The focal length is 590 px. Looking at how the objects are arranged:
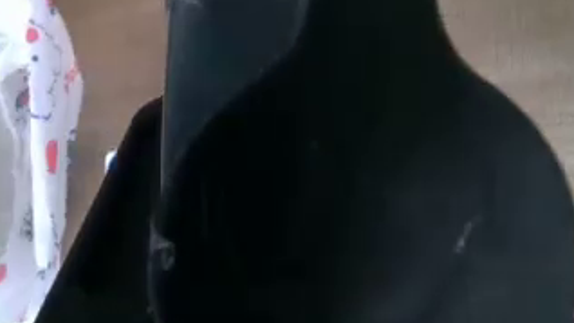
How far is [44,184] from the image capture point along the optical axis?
422 millimetres

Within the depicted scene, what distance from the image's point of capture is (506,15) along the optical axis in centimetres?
40.3

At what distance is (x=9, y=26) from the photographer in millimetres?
494

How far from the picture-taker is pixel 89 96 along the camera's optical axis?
1.747 feet

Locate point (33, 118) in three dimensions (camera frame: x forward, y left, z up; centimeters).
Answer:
(42.2, 18.9, 3.3)

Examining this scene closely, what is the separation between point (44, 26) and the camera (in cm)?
44.5

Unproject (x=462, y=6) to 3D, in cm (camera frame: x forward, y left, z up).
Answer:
(41.7, -11.9, 10.7)

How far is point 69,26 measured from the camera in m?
0.57

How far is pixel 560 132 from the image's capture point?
14.60 inches

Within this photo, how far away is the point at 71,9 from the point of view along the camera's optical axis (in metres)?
0.58

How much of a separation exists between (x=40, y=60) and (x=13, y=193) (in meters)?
0.16

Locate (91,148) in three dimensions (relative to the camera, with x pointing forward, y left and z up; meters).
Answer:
(0.514, 0.175, 0.012)

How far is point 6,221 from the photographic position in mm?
521

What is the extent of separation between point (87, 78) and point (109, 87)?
3.0cm
